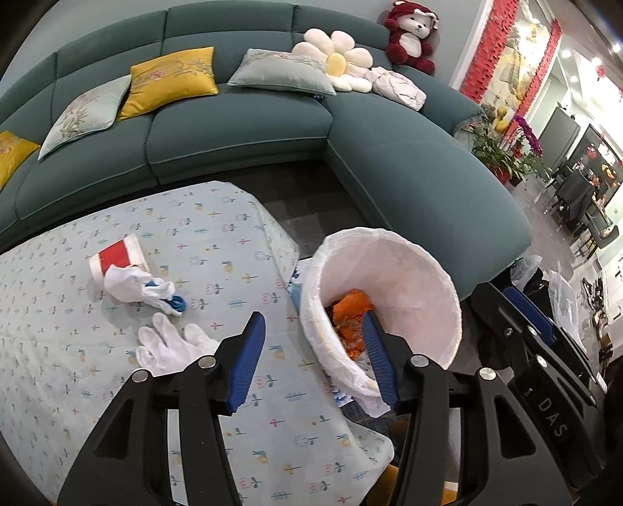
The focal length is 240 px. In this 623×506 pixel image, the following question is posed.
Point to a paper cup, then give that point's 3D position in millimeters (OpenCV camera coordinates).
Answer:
[117,259], at (-270, 8, 252)

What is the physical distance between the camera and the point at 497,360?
684mm

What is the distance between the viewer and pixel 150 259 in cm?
30.4

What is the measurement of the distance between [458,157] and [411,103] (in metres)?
0.567

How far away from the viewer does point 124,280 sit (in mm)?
211

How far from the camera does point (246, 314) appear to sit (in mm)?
290

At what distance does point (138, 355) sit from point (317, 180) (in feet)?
3.631

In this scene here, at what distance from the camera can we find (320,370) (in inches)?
10.44

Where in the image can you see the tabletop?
(58, 389)

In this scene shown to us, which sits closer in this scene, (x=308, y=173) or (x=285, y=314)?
(x=285, y=314)

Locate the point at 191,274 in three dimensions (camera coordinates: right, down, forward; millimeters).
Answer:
(-169, 30, 306)

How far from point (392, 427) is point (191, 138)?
1128mm

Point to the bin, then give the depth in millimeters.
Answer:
(436, 272), 363 millimeters

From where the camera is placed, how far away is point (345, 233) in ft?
1.131

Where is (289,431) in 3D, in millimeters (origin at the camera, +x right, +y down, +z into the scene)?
(-26, 200, 215)

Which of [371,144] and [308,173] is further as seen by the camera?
[308,173]

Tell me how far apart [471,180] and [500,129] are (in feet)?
6.231

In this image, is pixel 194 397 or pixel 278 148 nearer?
pixel 194 397

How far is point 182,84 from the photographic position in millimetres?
650

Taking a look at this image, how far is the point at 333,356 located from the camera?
250 millimetres
